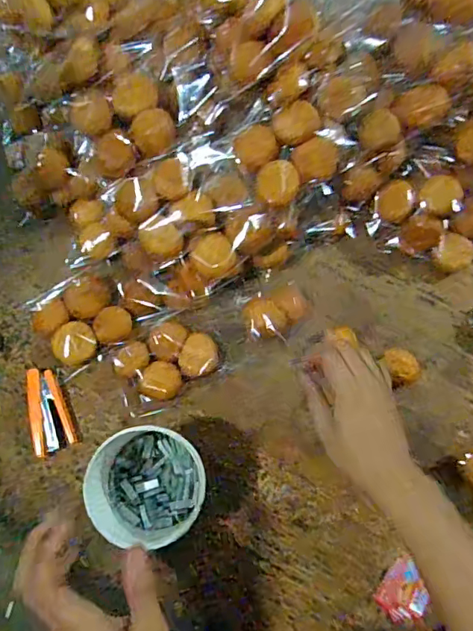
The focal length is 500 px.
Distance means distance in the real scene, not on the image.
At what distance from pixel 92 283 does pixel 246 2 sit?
360 mm

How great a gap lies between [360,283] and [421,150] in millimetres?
176

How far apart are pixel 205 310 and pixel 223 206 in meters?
0.13

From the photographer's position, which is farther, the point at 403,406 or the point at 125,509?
the point at 403,406

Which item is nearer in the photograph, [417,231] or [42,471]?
[42,471]

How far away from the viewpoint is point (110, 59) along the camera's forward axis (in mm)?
593

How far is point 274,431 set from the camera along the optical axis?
0.60m

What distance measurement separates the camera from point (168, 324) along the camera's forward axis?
0.59m

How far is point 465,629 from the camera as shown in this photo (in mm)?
558

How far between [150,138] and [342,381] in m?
0.38

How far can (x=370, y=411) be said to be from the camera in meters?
0.63

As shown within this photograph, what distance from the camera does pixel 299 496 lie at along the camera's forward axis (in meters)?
0.59

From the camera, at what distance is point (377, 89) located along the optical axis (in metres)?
0.57

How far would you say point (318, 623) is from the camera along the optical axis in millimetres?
549

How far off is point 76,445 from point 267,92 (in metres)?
0.45

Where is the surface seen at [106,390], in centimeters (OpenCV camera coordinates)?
(-15.4, 8.9, 59.7)

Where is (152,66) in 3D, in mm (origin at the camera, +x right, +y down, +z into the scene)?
(-99, -293, 592)

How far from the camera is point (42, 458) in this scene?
1.884 ft

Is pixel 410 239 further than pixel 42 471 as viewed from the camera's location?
Yes

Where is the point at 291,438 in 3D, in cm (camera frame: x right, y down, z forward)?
(6.6, 14.9, 60.7)

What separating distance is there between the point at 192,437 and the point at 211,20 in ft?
1.54
